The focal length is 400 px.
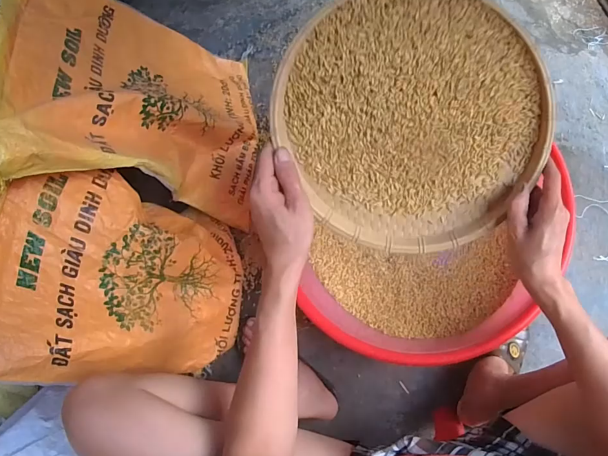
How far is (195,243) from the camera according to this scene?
0.600 m

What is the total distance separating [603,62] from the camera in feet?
2.175

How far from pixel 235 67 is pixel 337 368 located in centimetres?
66.2

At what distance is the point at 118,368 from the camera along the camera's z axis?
516 mm

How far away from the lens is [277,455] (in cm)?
34.3

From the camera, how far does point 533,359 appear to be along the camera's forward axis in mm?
577

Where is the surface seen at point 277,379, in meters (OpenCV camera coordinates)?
(-0.031, 0.143, 0.365)

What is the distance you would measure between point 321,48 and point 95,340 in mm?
448

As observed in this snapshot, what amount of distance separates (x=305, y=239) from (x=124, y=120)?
1.094ft

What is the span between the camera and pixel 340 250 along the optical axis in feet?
2.254

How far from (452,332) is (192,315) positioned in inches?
16.40

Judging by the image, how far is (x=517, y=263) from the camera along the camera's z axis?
0.338 m

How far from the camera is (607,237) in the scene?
588mm

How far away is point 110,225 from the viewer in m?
0.506

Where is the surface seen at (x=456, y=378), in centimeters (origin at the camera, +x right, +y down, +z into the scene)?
(26.2, 26.9, 62.9)

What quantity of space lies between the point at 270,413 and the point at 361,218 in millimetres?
216

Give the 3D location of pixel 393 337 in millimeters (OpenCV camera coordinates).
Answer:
(137, 172, 597)
